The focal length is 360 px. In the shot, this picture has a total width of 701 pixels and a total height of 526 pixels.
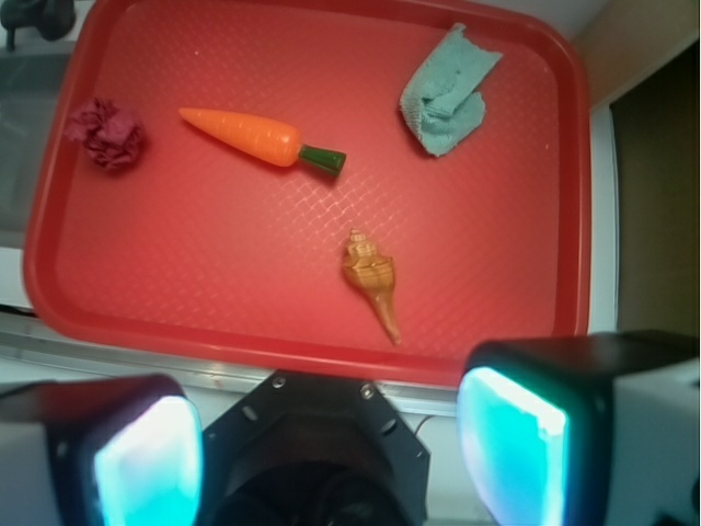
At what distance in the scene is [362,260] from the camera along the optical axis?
232mm

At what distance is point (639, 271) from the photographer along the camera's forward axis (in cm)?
25.7

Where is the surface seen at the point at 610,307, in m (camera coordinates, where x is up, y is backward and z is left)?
(-0.031, -0.272, -0.220)

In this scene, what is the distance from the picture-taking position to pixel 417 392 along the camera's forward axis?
0.839ft

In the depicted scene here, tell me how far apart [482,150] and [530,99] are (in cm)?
6.4

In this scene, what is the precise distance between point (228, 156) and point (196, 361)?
5.86 inches

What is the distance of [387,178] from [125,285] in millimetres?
204

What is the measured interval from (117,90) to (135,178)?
7.4cm

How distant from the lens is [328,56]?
275 mm

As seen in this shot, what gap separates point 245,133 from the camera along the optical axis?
0.246 metres

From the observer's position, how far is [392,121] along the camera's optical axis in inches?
10.71

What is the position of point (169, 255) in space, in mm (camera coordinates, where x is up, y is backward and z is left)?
(9, -254, 116)

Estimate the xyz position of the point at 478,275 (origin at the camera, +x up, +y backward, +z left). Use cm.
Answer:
(-0.5, -26.4, -10.7)

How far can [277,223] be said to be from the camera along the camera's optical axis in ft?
0.853

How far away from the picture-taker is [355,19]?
28.0cm

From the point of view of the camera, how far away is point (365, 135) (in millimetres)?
270

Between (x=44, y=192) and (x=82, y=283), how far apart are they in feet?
0.231

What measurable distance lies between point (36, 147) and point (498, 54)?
37.4 cm
